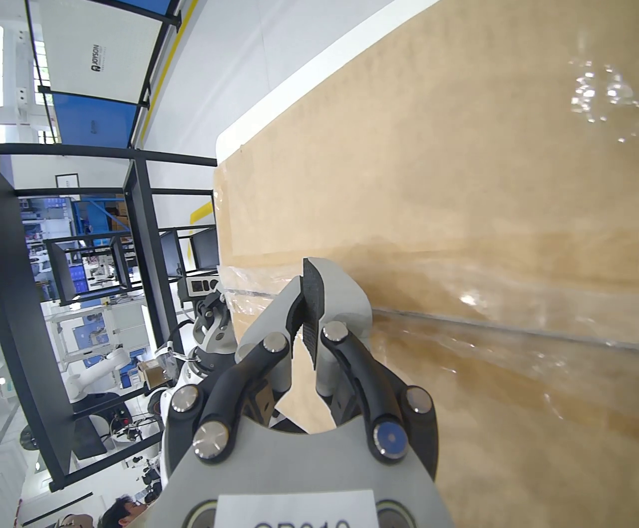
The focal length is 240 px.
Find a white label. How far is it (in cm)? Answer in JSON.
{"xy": [338, 508], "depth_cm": 5.7}
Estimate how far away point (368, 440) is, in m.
0.063
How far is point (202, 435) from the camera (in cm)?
6.1
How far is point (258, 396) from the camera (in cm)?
7.2
